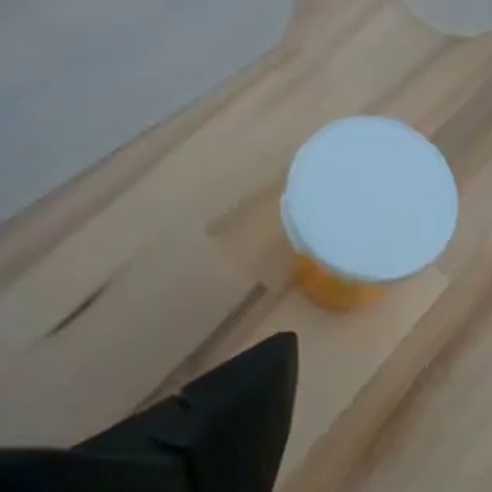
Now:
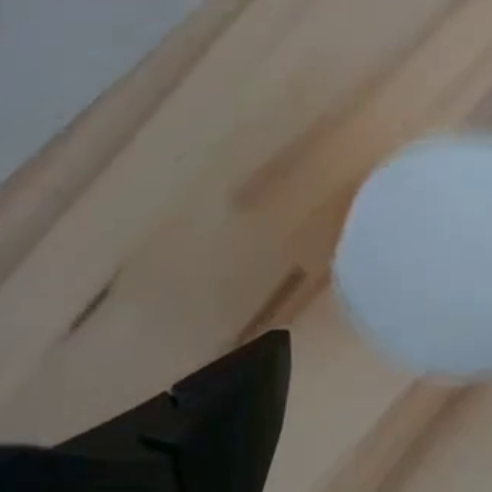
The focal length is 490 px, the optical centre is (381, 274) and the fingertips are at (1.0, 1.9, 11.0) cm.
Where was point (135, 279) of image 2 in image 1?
[117, 292]
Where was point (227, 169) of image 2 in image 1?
[206, 208]
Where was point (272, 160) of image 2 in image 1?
[243, 202]
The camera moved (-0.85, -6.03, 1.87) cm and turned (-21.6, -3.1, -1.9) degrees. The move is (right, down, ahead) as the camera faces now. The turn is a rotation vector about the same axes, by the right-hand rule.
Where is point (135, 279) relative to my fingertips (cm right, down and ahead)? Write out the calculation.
Same point in image 1: (117, 292)
Lens distortion: small
Without the rotation = (117, 292) rotated by (21.6, 3.1, 1.9) degrees = (138, 94)
Parallax in y = 94 - 279 = -185 px
Pixels from centre = 94 - 274 = -180 px
Depth = (focal length * move down - pixels from centre * move ahead) / parallax = (490 * (-6.03) - (-180) * 1.87) / (-185) = (-2954.7 - (-336.6)) / (-185) = -2618.1 / (-185) = 14.2 cm
Right of the camera = (x - centre x) * depth / focal length = (135 - 381) * 14.2 / 490 = -7.1 cm
Down from the camera = (y - centre y) * depth / focal length = (279 - 274) * 14.2 / 490 = 0.1 cm
From the fingertips = (right, down, depth) - fingertips = (-7.1, 0.1, 14.2) - (1.0, 1.9, 11.0) = (-8.1, -1.8, 3.2) cm
If I closed now, would that point be between the fingertips? no
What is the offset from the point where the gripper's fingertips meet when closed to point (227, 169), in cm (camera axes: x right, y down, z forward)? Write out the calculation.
Same point in image 1: (206, 208)
Lens distortion: small
Without the rotation = (206, 208) rotated by (21.6, 3.1, 1.9) degrees = (220, -4)
Parallax in y = -4 - 169 = -173 px
Pixels from centre = -4 - 274 = -278 px
Depth = (focal length * move down - pixels from centre * move ahead) / parallax = (490 * (-6.03) - (-278) * 1.87) / (-173) = (-2954.7 - (-519.86)) / (-173) = -2434.84 / (-173) = 14.1 cm
Right of the camera = (x - centre x) * depth / focal length = (227 - 381) * 14.1 / 490 = -4.4 cm
Down from the camera = (y - centre y) * depth / focal length = (169 - 274) * 14.1 / 490 = -3.0 cm
From the fingertips = (right, down, depth) - fingertips = (-4.4, -3.0, 14.1) - (1.0, 1.9, 11.0) = (-5.4, -4.9, 3.1) cm
If I closed now, would that point be between the fingertips? no
